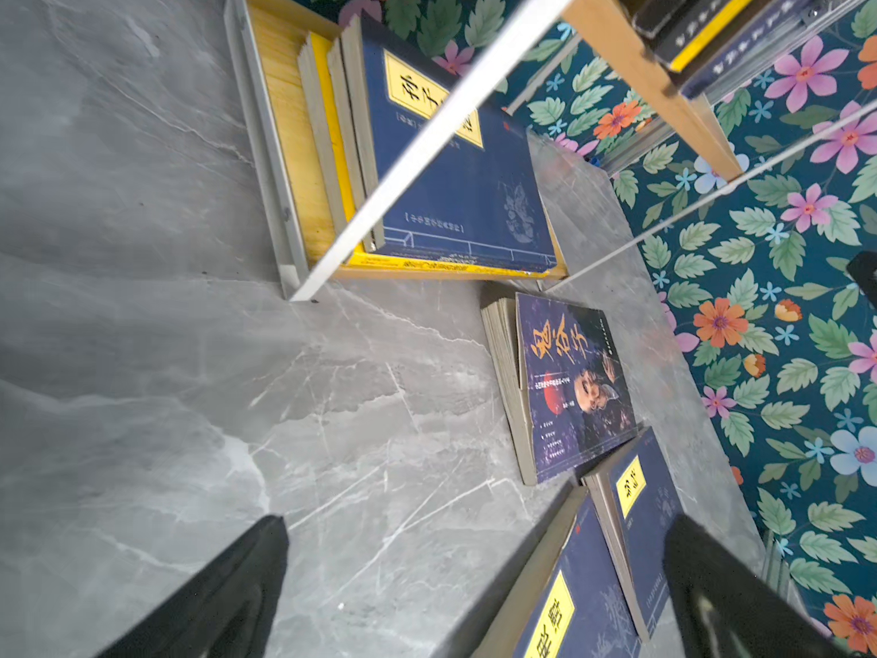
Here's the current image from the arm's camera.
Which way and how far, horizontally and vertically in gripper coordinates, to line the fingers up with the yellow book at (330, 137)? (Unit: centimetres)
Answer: 8.6 centimetres left; 7.5 centimetres up
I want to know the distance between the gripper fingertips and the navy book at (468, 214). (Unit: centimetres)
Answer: 20.9 centimetres
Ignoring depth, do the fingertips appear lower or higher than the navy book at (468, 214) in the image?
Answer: lower
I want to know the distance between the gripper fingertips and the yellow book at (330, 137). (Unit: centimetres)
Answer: 22.3 centimetres
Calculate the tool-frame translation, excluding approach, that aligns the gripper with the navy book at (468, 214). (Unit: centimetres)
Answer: 0.4 centimetres left; 2.8 centimetres up
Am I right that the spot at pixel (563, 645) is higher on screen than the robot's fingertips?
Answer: no
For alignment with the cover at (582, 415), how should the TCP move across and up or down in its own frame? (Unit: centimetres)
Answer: 10.9 centimetres right; 16.8 centimetres down
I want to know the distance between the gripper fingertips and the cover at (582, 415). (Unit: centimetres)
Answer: 31.5 centimetres
